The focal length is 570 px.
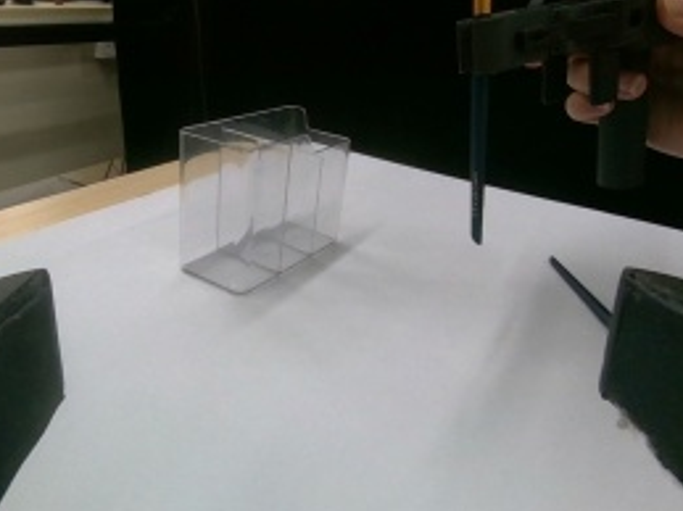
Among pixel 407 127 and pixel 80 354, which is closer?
pixel 80 354

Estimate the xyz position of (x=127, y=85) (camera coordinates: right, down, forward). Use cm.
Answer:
(-53.1, -42.3, 136.0)

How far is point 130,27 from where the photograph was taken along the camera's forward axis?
1.307m

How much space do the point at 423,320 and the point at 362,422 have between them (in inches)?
4.38

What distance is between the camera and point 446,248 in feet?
1.557

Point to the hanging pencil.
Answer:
(475, 161)

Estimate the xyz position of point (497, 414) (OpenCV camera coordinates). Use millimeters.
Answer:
(76, 79, 293)

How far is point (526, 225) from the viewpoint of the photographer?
545 mm

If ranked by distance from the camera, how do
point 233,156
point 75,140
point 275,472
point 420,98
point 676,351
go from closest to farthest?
point 676,351
point 275,472
point 233,156
point 420,98
point 75,140

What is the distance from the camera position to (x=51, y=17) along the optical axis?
4.275 feet

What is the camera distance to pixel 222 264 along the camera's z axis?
14.35 inches

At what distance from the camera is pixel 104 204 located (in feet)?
1.716

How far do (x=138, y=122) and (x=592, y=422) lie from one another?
136.4cm

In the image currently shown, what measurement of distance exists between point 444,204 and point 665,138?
0.243 metres

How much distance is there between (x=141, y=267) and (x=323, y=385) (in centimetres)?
16.7

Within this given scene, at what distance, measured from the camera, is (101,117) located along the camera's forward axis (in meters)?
1.781

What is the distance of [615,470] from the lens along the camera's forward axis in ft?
0.888

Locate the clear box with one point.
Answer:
(265, 198)
